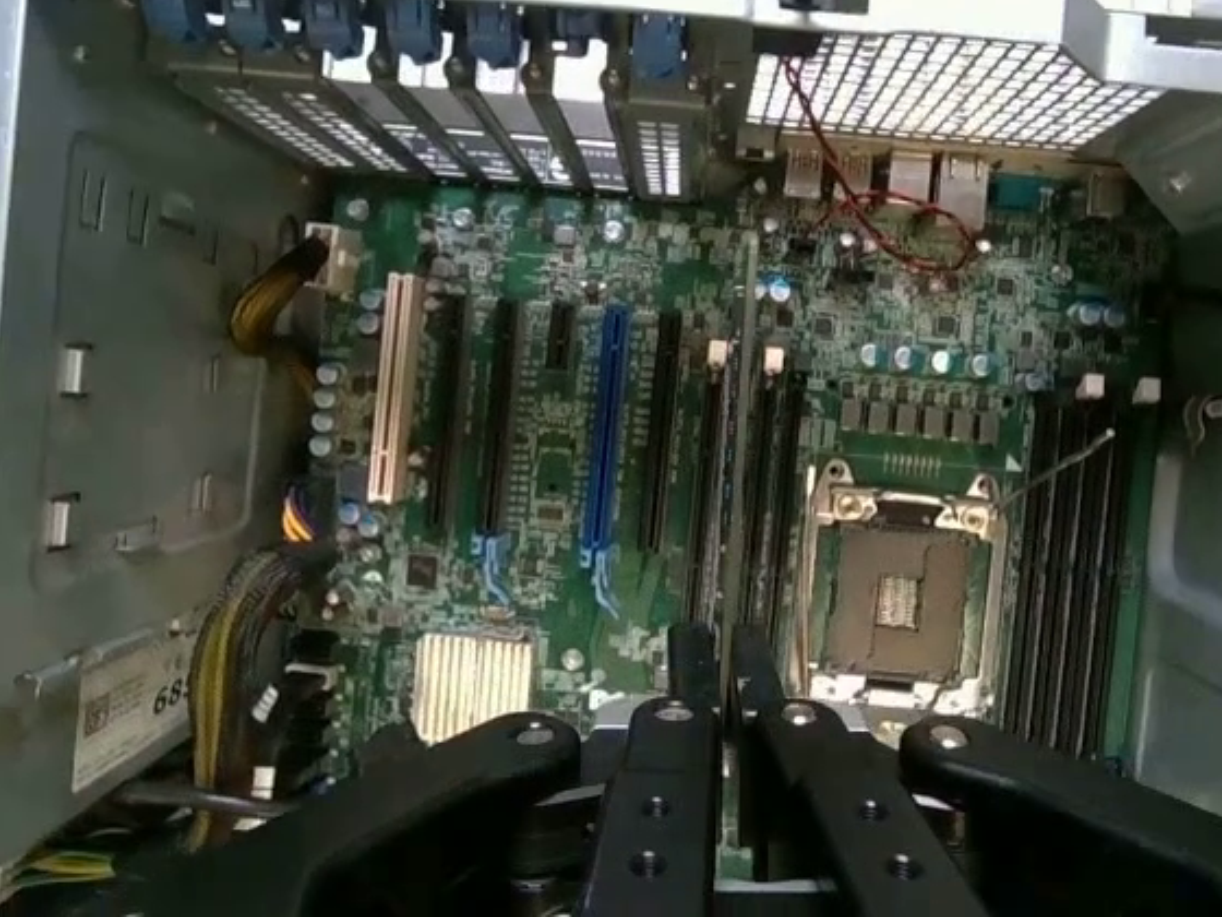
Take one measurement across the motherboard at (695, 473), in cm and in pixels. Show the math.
Physical size ≈ 31.1 cm
Endpoints: (308, 481), (1137, 464)
Size in pixels = sqrt((1137 - 308)^2 + (481 - 464)^2) = 829 px
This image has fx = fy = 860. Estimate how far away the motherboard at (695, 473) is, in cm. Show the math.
Depth = focal length * physical size / size in pixels = 860 * 31.1 / 829 = 32.3 cm
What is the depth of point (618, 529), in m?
0.330
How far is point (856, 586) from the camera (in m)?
0.325
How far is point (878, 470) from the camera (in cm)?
32.6
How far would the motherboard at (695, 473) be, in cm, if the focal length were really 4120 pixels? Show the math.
Depth = focal length * physical size / size in pixels = 4120 * 31.1 / 829 = 154.6 cm
